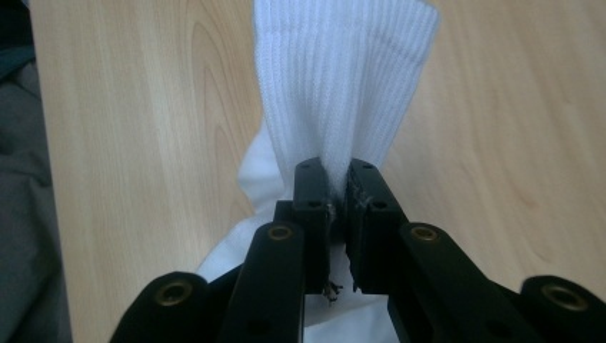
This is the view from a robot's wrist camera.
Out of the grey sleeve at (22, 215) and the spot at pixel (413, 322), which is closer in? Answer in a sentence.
Pretty sure it's the spot at pixel (413, 322).
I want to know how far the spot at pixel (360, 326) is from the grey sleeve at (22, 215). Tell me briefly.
Best guess: 26 cm.
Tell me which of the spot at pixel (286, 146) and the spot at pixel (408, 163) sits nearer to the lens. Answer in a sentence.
The spot at pixel (286, 146) sits closer.
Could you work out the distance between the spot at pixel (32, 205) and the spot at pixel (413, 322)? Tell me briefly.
Straight line: 28 cm.
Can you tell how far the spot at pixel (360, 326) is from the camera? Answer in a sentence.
That's 21 cm.
